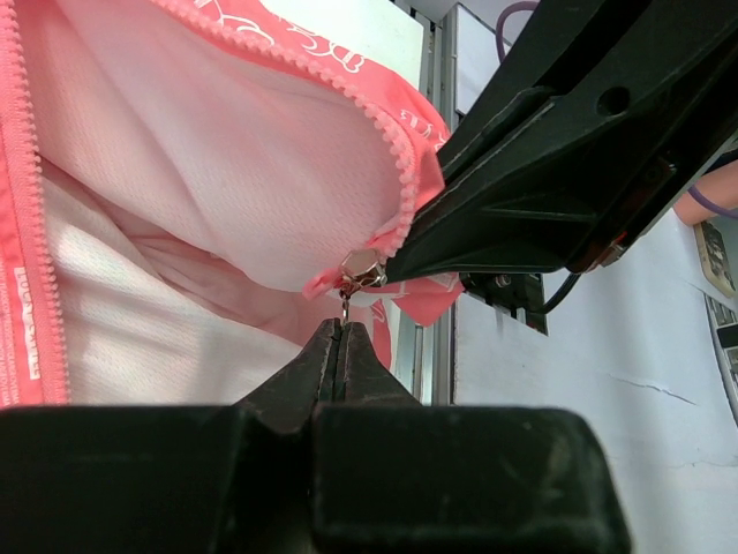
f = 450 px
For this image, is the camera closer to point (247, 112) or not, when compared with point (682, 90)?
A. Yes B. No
B
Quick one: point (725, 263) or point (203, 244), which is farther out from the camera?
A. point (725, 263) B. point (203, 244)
A
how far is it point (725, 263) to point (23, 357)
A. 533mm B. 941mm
B
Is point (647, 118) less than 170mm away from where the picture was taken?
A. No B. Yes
B
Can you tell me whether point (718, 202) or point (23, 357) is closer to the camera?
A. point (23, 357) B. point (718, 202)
A
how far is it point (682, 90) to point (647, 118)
10mm
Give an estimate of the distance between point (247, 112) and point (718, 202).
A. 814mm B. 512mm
A
